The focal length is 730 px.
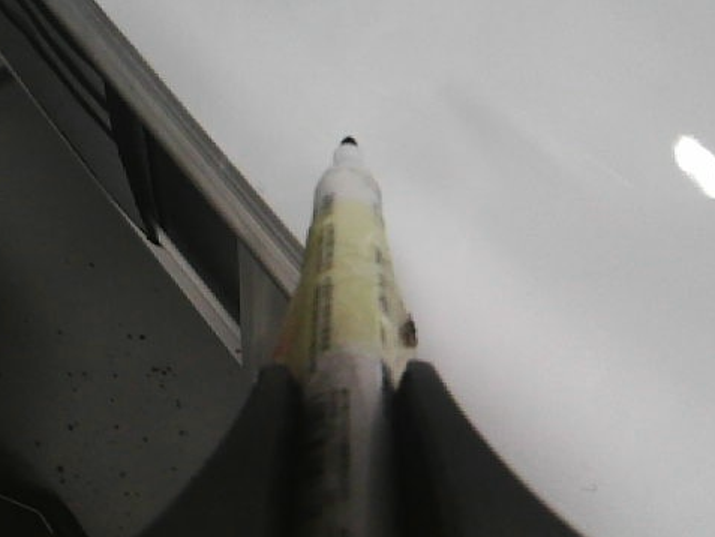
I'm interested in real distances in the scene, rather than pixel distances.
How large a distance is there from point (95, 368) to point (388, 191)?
3.004 feet

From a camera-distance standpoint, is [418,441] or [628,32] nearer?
[418,441]

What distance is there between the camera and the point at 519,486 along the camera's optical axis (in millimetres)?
82

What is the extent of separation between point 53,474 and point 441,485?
1.06 meters

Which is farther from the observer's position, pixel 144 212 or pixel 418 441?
pixel 144 212

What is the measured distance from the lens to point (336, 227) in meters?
0.14

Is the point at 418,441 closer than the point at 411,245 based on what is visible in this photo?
Yes

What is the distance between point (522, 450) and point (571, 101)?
12.2 cm

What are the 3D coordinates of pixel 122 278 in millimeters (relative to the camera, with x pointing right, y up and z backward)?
(-363, -15, -1135)

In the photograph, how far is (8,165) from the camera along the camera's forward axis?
3.878ft

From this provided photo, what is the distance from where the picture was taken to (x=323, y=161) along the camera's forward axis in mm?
285

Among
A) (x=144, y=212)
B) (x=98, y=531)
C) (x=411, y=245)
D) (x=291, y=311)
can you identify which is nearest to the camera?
(x=291, y=311)

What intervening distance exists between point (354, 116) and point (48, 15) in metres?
0.18

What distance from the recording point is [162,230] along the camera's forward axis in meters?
0.70

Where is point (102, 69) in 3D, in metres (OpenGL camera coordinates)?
(-0.115, 0.089, -0.326)

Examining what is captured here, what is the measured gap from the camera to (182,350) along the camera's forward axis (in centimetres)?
110.1

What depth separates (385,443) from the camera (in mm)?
98

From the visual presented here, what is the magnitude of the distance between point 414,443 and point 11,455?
107.6 cm

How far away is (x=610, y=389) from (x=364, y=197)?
0.14 metres

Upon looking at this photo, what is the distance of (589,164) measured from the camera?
9.25 inches

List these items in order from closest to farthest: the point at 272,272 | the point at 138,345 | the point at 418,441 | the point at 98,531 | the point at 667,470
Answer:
the point at 418,441 → the point at 667,470 → the point at 272,272 → the point at 98,531 → the point at 138,345

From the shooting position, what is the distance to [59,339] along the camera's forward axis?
1095 mm

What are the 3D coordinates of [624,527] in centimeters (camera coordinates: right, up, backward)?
(8.8, -8.5, -25.2)
